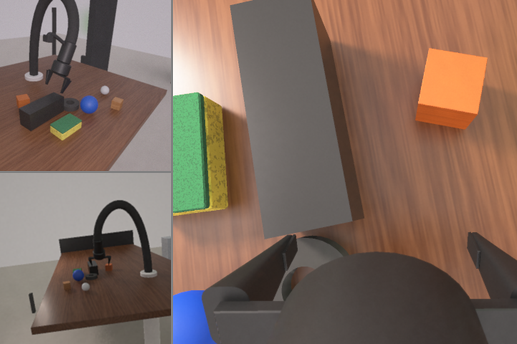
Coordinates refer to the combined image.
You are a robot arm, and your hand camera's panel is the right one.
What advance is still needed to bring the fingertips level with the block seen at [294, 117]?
0.036 m.

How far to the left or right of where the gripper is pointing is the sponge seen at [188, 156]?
Left 0.139 m.

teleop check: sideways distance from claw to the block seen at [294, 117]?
Left 0.053 m.

